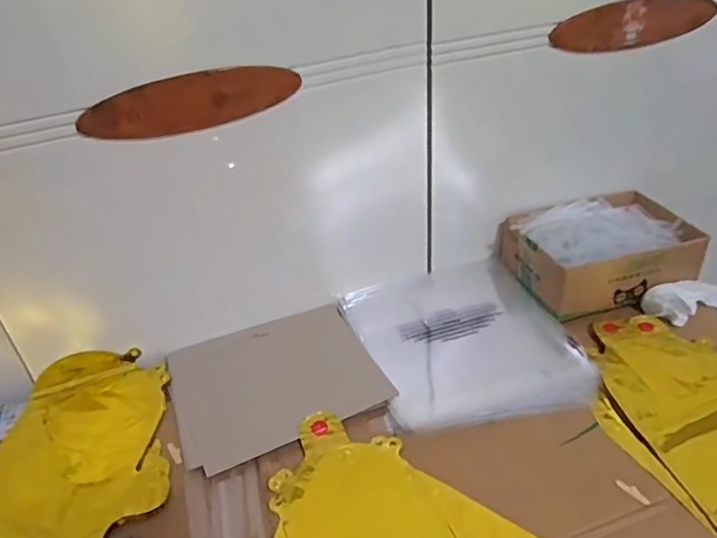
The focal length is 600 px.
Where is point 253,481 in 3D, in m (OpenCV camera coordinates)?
(-0.093, 0.186, 0.523)

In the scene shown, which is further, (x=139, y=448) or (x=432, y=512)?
(x=139, y=448)

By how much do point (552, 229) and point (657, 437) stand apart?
0.827ft

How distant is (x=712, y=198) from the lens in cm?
130.9

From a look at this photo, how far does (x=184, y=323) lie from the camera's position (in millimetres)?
668

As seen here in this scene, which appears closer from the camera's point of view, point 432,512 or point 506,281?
point 432,512

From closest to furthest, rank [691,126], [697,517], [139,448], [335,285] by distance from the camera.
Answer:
[697,517] < [139,448] < [335,285] < [691,126]

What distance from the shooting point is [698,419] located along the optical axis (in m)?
0.549

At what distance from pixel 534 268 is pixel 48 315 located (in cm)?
51.8

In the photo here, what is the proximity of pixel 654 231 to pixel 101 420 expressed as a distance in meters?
0.632

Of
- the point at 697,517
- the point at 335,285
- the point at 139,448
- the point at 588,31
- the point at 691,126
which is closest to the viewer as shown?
the point at 697,517

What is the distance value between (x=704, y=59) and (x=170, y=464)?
114.8cm

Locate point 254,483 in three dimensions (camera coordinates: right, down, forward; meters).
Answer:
(-0.091, 0.187, 0.521)

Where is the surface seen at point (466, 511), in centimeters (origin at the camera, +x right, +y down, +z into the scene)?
(8.8, 19.7, 49.1)

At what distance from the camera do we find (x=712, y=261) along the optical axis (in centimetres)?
136.5

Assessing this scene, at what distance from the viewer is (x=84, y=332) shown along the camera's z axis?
61.2 cm

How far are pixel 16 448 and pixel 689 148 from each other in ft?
4.352

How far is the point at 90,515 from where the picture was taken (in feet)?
1.652

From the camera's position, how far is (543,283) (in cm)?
66.9

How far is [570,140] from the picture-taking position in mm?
1470

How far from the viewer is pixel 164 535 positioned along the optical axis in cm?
48.5

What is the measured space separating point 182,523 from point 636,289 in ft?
1.724

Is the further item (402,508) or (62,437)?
(62,437)
